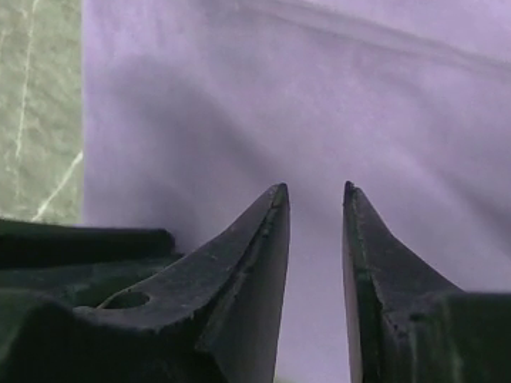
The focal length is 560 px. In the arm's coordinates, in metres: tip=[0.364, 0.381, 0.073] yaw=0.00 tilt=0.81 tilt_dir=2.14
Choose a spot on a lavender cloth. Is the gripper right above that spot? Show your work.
Lavender cloth: at (320, 4)
Spot straight below the gripper: (391, 156)
Offset right in the image ≈ -0.006 m
Offset up in the image ≈ 0.050 m
Image right, in the arm's axes = (cos(yaw), sin(yaw)) = (cos(0.00), sin(0.00)) = (1.000, 0.000)
Image up, in the arm's axes = (-sin(yaw), cos(yaw)) = (0.000, 1.000)
Move = offset right × image right + offset up × image up = -0.006 × (1.000, 0.000) + 0.050 × (0.000, 1.000) = (-0.006, 0.050) m
Target = tip + move = (0.364, 0.381) + (-0.006, 0.050) = (0.358, 0.431) m
Length of the move = √((-0.006)² + 0.050²) = 0.050 m
Lined up (within 0.02 m)? 0.050 ≥ 0.02, so no
